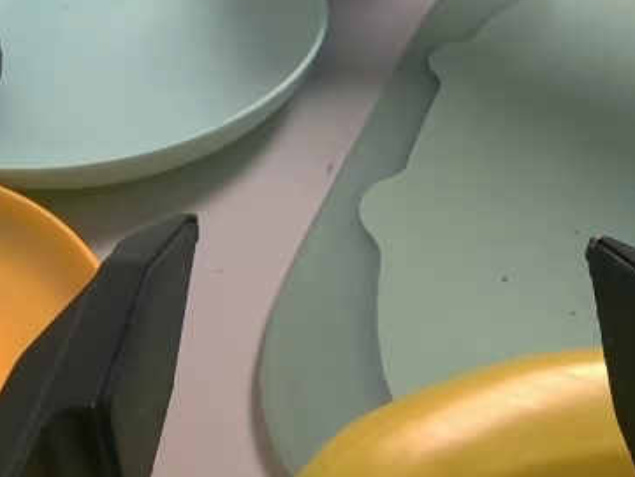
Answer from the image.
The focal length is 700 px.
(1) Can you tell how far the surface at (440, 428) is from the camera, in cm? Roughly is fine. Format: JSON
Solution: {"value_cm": 15}
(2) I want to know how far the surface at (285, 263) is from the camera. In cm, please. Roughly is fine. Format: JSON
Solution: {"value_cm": 23}
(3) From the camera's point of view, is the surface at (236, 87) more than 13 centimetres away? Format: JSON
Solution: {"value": true}
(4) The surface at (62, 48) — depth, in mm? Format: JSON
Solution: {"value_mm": 309}
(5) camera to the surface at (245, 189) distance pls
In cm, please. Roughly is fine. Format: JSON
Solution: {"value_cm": 26}
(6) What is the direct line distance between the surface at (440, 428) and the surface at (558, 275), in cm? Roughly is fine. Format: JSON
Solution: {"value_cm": 9}
